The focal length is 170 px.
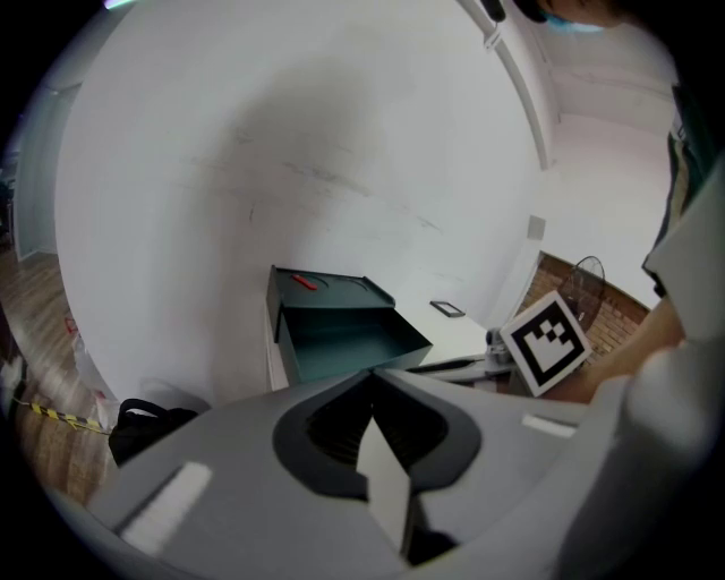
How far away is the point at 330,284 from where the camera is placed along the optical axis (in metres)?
0.358

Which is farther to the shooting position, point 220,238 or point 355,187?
point 355,187

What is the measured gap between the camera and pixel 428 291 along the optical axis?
0.655 m

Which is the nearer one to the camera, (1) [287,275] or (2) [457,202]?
(1) [287,275]

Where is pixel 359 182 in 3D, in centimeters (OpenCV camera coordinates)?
(-1.2, -24.0, 34.4)

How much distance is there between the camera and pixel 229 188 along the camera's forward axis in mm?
230

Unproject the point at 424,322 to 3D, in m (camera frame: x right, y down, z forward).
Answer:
(0.190, 0.104, 0.527)

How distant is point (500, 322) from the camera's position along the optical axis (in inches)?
54.63

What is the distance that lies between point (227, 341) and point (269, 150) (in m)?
0.428

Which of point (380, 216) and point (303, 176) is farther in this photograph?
point (380, 216)

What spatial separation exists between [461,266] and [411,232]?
1.244ft

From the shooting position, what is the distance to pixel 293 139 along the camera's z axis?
9.59 inches

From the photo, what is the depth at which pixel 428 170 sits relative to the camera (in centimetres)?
40.8

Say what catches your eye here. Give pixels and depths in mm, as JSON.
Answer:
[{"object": "drawer", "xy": [346, 339], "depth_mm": 316}]

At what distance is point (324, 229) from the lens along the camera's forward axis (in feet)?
1.172

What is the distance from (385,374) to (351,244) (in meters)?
0.353

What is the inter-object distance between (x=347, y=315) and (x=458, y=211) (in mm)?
544

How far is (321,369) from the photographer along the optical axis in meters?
0.238
